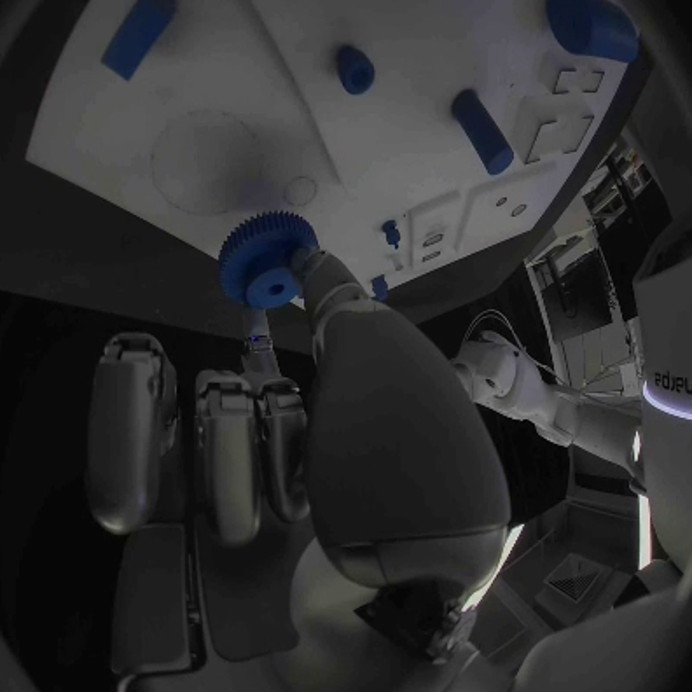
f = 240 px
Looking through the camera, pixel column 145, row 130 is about 6 centimeters away.
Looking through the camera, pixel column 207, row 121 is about 8 centimeters away.
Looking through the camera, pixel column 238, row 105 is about 8 centimeters away.
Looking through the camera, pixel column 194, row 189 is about 11 centimeters away.
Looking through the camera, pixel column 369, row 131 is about 10 centimeters away.
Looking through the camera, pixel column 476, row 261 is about 38 centimeters away.
